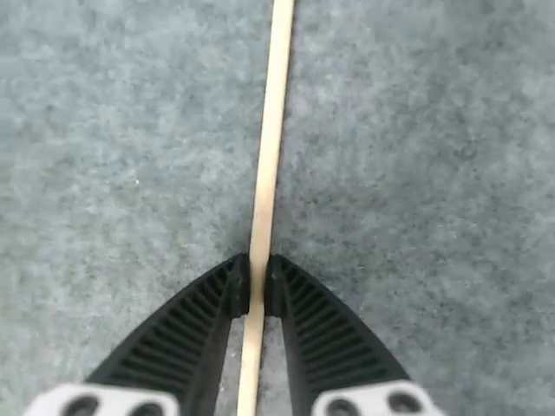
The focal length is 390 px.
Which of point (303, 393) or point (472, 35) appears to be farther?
point (472, 35)

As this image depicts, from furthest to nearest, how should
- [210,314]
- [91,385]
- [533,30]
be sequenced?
[533,30] → [210,314] → [91,385]

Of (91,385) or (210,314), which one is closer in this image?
(91,385)

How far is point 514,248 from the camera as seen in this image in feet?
0.494

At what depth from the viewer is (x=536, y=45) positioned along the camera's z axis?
0.463 feet

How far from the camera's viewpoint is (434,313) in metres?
0.154

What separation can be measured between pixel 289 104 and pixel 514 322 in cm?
12.2

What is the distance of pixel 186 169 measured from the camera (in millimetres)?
153

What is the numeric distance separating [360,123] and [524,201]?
0.226ft

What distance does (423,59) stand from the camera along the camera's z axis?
0.467ft

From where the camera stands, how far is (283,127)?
5.78 inches

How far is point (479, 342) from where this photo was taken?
0.511 feet

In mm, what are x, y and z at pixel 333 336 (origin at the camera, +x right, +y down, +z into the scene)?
(12, 32, 98)

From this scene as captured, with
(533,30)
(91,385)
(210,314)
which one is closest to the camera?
(91,385)

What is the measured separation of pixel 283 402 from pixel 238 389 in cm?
2.0

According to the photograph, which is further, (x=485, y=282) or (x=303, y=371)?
(x=485, y=282)

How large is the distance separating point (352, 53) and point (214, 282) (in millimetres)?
94

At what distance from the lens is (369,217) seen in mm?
150

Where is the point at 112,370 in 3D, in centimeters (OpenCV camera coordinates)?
(-3.7, 3.5, 8.4)

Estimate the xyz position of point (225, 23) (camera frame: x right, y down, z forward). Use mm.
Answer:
(-22, -69, 145)

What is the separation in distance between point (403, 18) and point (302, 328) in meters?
0.113

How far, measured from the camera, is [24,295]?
16.1 centimetres

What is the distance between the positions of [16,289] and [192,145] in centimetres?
9.5
